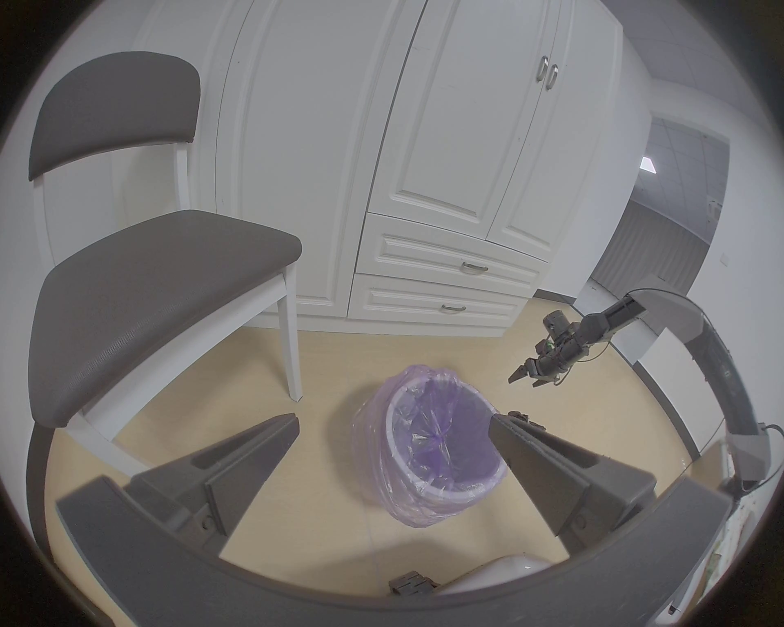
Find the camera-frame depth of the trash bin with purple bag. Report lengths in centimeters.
37.1 cm
